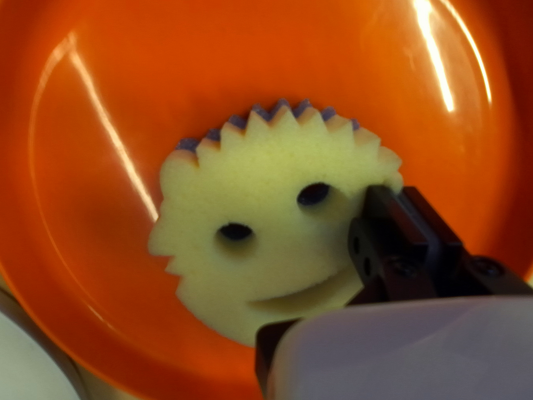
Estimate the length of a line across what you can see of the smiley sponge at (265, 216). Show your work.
Actual size ≈ 10.4 cm
Edges: (218, 332), (311, 105)
Size in pixels = √((311 − 218)² + (332 − 105)²) = 245 px
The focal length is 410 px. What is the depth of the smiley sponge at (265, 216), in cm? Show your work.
Depth = focal length × actual size / size in pixels = 410 × 10.4 / 245 = 17.4 cm
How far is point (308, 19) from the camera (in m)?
0.168
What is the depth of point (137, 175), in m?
0.196
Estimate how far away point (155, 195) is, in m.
0.200
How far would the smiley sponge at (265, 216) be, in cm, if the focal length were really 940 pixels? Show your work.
Depth = focal length × actual size / size in pixels = 940 × 10.4 / 245 = 39.9 cm
